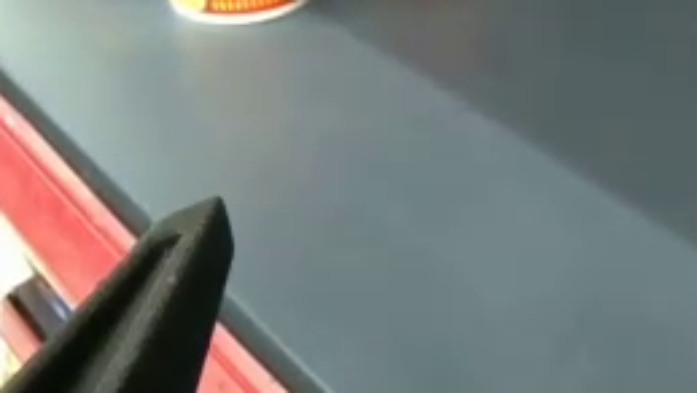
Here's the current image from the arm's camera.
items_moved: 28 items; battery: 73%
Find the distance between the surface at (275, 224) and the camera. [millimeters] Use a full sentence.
The distance between the lens and the surface at (275, 224) is 307 millimetres.
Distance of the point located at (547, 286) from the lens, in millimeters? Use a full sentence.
The estimated depth of the point located at (547, 286) from the camera is 271 millimetres.
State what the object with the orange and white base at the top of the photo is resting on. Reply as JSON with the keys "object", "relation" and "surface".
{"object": "object with an orange and white base", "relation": "on", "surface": "dark grey flat surface"}
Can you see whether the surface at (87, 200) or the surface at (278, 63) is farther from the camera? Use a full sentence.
Of the surface at (87, 200) and the surface at (278, 63), the one sitting further away is the surface at (278, 63).
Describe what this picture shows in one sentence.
A black gripper finger reaches in from the lower left over a dark grey flat surface with a red edge, while the orange and white base of an object is partly visible at the top.
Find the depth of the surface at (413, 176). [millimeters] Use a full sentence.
The distance from the camera to the surface at (413, 176) is 320 millimetres.
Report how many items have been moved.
28 items
